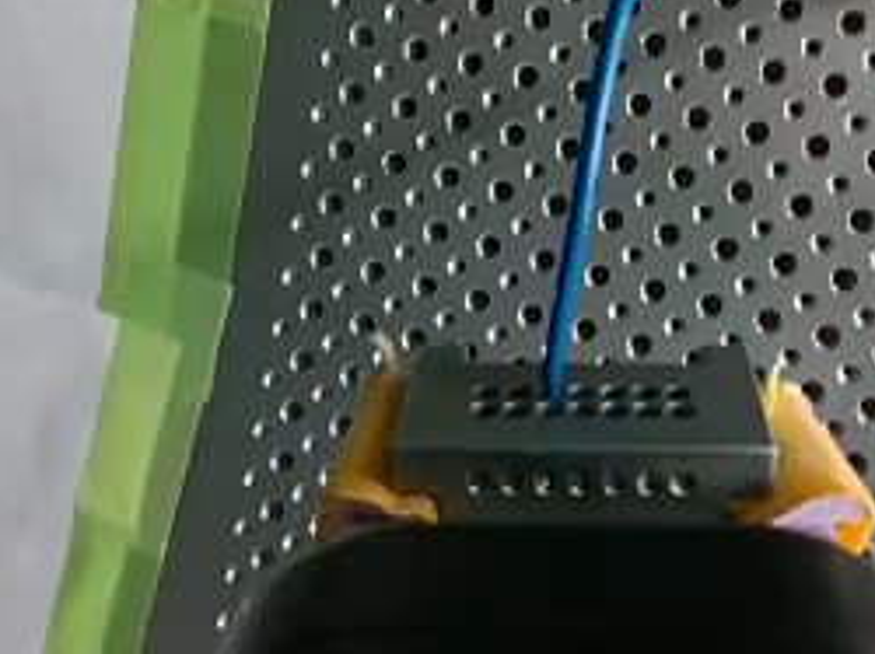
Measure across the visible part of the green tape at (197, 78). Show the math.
True size: about 4.8 cm
Edges: (111, 224), (232, 243)
Apparent size = sqrt((232 - 111)^2 + (243 - 224)^2) = 122 px
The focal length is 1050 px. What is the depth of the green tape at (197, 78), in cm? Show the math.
Depth = focal length * true size / apparent size = 1050 * 4.8 / 122 = 41.3 cm
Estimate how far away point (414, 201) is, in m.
0.38
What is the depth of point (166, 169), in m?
0.39
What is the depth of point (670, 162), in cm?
35.4
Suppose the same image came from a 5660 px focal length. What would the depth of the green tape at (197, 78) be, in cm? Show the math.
Depth = focal length * true size / apparent size = 5660 * 4.8 / 122 = 222.7 cm
